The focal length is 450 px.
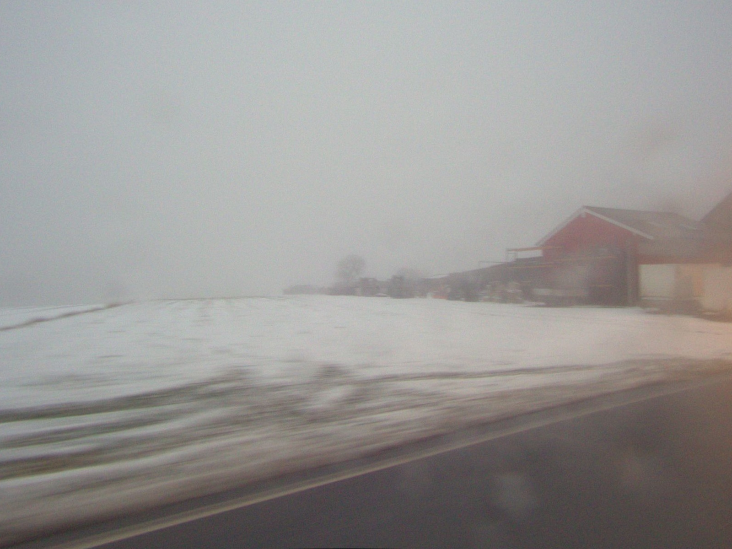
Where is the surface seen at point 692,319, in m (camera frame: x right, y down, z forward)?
(13.17, 1.76, 18.71)

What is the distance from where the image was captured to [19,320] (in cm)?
1728

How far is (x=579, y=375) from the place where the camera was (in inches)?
292

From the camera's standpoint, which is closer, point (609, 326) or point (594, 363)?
point (594, 363)

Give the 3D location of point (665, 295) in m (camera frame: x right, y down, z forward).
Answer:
(15.80, 1.06, 24.37)

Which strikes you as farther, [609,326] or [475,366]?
[609,326]

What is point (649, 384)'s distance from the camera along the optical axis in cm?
716

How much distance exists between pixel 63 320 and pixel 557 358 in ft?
53.9

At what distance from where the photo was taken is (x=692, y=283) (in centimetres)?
2485

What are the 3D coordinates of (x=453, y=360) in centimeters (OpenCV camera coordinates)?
(174, 163, 901)

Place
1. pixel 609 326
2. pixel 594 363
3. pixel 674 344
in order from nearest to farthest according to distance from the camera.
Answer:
1. pixel 594 363
2. pixel 674 344
3. pixel 609 326

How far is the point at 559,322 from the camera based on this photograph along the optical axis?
57.1 ft

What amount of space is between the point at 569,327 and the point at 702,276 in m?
11.2

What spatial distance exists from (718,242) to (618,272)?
8.10 m

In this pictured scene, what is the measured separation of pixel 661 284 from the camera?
80.5ft

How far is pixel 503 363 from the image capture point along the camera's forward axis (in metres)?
8.65

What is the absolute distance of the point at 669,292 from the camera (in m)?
24.2

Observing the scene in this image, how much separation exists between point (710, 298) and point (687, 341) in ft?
39.4

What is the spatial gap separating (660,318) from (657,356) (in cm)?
1239

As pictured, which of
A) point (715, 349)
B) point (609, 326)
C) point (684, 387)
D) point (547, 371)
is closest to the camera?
point (684, 387)

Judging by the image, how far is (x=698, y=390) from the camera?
6430 mm

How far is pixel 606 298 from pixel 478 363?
92.5 feet
